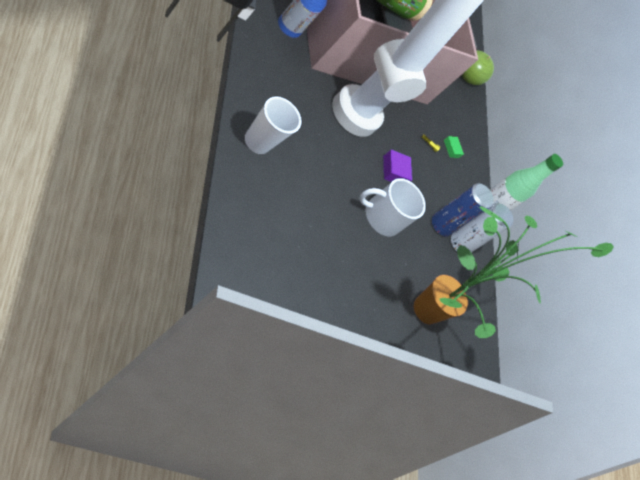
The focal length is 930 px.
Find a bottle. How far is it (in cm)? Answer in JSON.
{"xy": [524, 182], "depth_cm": 184.6}
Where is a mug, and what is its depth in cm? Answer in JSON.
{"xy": [386, 210], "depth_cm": 174.6}
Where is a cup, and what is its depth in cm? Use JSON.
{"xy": [266, 131], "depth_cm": 164.6}
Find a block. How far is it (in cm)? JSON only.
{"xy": [397, 166], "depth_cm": 185.7}
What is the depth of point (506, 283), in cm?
235.6
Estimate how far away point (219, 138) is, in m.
1.673
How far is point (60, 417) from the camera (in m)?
1.958
